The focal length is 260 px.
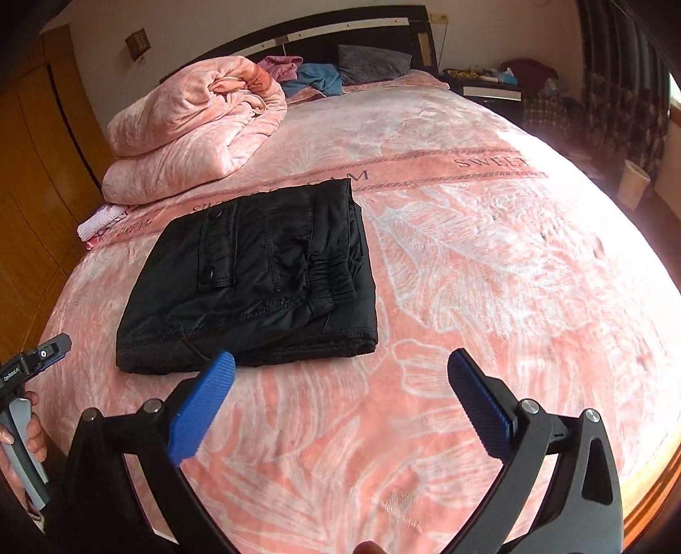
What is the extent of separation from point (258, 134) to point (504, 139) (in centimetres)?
71.4

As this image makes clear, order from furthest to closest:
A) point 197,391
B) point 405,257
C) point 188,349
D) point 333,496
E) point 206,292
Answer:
point 405,257
point 206,292
point 188,349
point 333,496
point 197,391

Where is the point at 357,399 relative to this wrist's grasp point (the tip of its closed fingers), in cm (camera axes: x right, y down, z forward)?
(1.2, 6.8, 8.2)

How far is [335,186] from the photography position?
269 mm

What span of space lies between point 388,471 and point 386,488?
1.5 centimetres

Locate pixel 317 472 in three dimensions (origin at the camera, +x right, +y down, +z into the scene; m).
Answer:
(-0.021, 0.159, 0.172)

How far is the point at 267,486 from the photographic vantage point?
16.6cm

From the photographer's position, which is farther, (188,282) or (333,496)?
(188,282)

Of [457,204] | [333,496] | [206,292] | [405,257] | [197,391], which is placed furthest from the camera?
[457,204]

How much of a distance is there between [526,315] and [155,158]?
3.022 ft

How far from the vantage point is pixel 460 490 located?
0.444 ft

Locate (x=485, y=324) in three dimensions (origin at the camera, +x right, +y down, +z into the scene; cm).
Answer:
(14.1, 4.3, 22.7)

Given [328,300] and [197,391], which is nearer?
[197,391]

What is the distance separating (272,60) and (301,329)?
1680mm

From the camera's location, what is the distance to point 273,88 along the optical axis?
2.443ft

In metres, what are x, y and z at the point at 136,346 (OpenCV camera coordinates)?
(-0.225, 0.072, 0.211)

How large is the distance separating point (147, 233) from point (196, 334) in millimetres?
513

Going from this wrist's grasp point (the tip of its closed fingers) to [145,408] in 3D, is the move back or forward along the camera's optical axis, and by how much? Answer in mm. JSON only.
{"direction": "back", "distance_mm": 69}

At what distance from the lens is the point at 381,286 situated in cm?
28.4

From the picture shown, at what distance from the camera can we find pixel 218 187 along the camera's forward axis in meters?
0.580

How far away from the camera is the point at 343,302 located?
21.3 cm

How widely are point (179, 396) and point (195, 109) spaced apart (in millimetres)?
749

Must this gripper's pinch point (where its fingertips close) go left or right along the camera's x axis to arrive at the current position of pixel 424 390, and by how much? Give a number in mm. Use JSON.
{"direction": "right", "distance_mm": 69}

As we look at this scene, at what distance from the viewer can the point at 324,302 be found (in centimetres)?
20.5

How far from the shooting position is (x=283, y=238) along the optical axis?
0.242 meters

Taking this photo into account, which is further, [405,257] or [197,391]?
[405,257]

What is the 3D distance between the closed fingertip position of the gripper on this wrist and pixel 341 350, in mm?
93
